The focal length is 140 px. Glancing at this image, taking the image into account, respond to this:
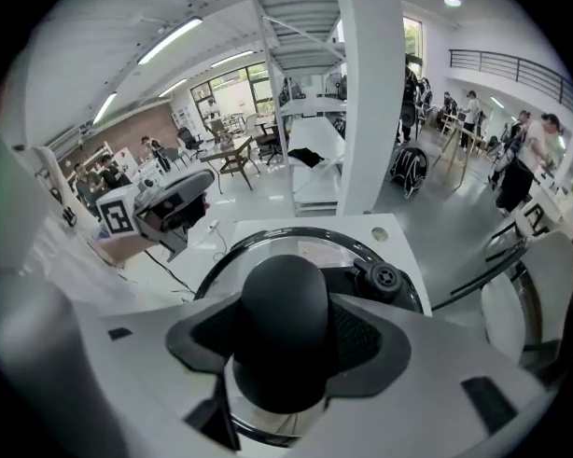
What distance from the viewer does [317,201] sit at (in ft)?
4.549

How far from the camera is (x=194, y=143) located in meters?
3.890

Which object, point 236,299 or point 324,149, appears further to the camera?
point 324,149

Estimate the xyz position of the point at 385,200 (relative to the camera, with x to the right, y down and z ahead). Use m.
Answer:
(1.016, -0.295, 1.251)

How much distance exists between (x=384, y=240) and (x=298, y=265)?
408mm

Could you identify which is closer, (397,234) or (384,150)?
(397,234)

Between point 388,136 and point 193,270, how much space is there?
1868 mm

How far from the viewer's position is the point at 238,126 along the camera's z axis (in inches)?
158.29

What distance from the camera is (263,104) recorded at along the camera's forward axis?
3994 mm

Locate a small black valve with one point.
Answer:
[383,276]

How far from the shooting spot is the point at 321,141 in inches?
50.57

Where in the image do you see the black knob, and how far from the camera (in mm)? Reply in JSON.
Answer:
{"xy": [283, 315], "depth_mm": 89}

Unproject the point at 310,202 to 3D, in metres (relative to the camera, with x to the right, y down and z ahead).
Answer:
(0.243, -0.267, 1.410)

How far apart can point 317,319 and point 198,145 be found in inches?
225.54

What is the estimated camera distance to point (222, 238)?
145.8cm

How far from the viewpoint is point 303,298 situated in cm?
9.5

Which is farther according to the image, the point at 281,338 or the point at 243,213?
the point at 243,213

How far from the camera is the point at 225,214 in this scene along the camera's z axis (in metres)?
1.738
